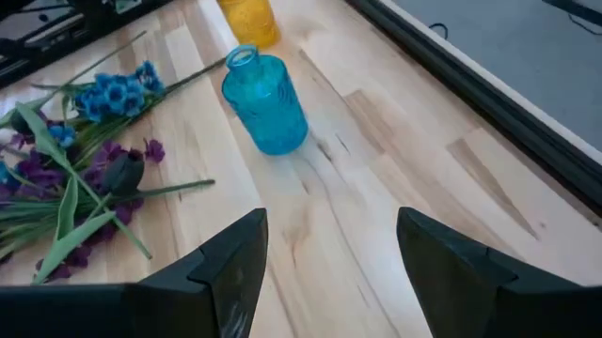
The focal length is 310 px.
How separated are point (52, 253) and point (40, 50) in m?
0.478

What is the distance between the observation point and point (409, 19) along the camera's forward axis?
387 millimetres

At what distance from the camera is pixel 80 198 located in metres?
0.337

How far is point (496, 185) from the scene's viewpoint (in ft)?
0.859

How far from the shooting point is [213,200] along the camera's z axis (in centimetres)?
32.4

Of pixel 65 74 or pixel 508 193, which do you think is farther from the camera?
pixel 65 74

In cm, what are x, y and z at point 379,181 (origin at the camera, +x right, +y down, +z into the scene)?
(7.1, 1.0, 29.1)

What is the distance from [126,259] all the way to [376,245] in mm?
253

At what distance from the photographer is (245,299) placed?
77mm

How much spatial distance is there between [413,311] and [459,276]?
7.24 inches

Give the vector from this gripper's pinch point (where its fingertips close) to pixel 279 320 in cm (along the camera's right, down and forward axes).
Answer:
(-3.1, 10.3, 13.7)

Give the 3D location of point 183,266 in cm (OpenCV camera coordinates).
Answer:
(-2.6, 2.0, 6.4)

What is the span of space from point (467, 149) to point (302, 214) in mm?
168

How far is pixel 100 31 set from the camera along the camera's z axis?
577 mm

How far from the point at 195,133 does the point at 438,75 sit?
29.9 centimetres

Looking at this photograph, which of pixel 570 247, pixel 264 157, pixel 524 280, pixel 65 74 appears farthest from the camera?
pixel 65 74

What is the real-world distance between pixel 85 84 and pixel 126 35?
5.57 inches

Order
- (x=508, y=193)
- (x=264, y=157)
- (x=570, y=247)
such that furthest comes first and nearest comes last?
(x=264, y=157) > (x=508, y=193) > (x=570, y=247)

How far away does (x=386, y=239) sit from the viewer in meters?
0.260

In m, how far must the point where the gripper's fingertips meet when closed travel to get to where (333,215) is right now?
0.176

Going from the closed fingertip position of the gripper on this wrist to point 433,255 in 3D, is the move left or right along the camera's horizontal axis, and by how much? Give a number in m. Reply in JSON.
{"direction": "right", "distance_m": 0.023}

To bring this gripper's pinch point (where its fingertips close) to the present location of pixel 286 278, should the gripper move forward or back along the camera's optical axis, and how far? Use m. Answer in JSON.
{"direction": "forward", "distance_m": 0.154}

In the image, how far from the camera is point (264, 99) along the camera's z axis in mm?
272

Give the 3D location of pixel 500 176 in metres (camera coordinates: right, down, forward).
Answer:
(0.172, 0.005, 0.265)

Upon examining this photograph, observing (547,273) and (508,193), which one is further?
(508,193)

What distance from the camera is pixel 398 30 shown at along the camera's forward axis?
378 mm
